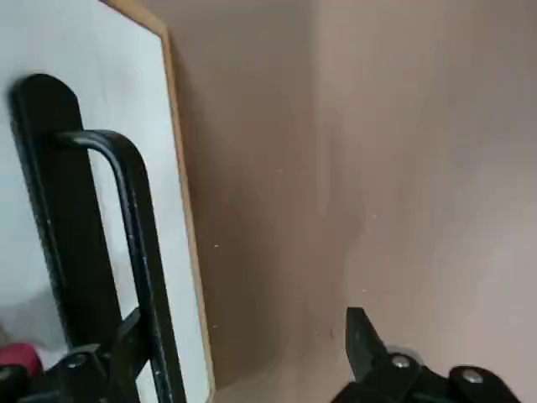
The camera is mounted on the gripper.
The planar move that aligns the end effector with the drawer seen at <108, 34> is 8 cm to the left and 14 cm up.
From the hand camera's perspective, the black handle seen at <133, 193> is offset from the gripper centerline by 6 cm up.
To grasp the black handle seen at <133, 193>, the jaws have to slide left.
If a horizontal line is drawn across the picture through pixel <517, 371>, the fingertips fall above it.
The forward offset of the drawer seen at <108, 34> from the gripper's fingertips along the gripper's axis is 4 cm.
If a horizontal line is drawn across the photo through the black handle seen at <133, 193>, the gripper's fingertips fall below it.
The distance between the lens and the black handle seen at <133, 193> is 12 cm.
